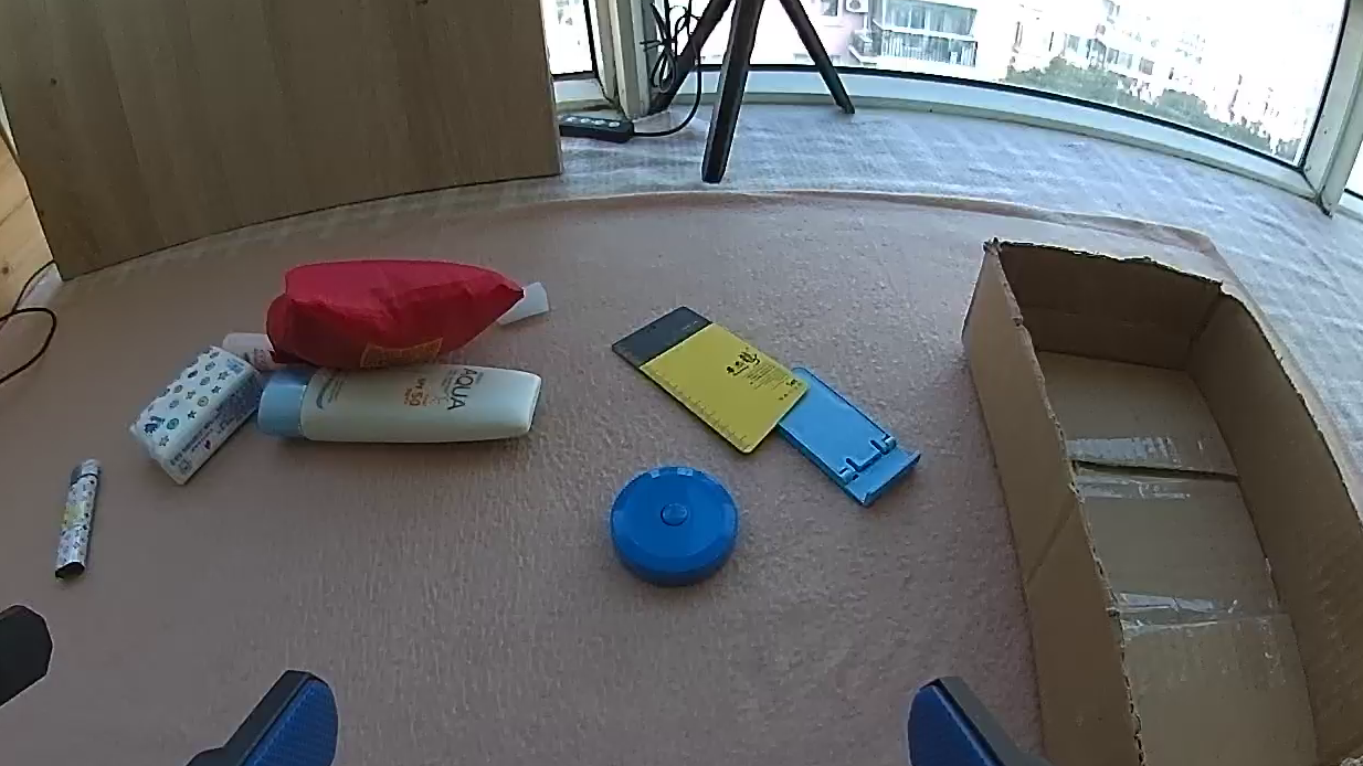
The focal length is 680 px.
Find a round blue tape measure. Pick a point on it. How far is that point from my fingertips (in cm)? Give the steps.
Where the fingertips would meet: at (626, 671), depth: about 12.9 cm
Round blue tape measure: at (674, 520), depth: about 26.3 cm
Ahead = object depth - fingertip depth = 26.3 - 12.9 = 13.4 cm
Right of the fingertips: about 2.0 cm
Down from the fingertips: about -2.2 cm
Total distance = sqrt(ahead^2 + right^2 + down^2) = sqrt(13.4^2 + 2.0^2 + (-2.2)^2) = 13.7 cm
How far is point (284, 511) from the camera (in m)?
0.302
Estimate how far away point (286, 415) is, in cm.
30.9
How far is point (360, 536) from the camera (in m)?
0.289
